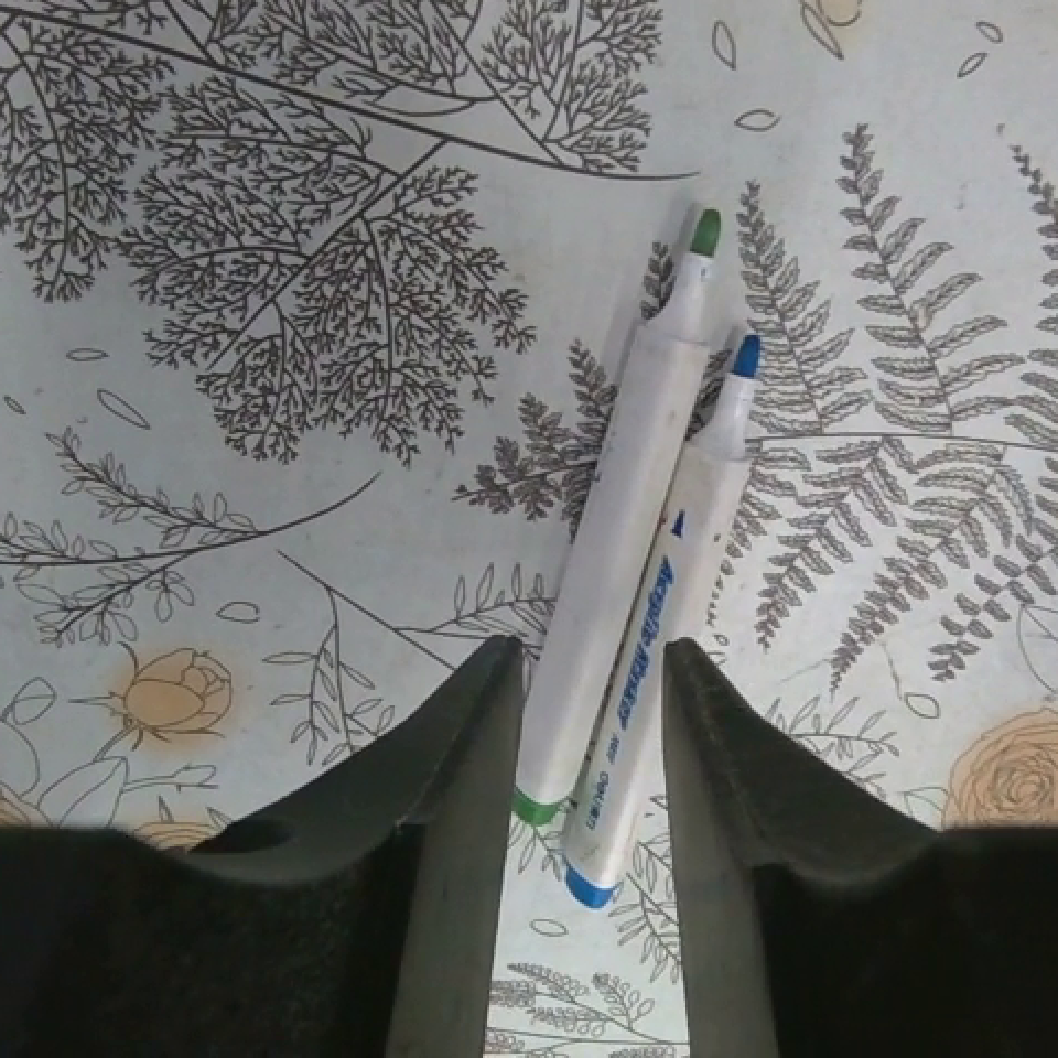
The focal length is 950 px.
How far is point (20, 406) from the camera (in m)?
0.150
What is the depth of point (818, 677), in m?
0.186
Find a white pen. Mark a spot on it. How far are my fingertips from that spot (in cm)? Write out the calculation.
Where the fingertips would meet: pixel (589, 662), depth ≈ 14.9 cm
White pen: pixel (715, 463), depth ≈ 16.1 cm
Ahead = object depth − fingertip depth = 16.1 − 14.9 = 1.2 cm
Right of the fingertips ≈ 2.1 cm
Down from the fingertips ≈ -3.2 cm
Distance = √(ahead² + right² + down²) = √(1.2² + 2.1² + (-3.2)²) = 4.0 cm
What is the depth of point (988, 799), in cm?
20.3
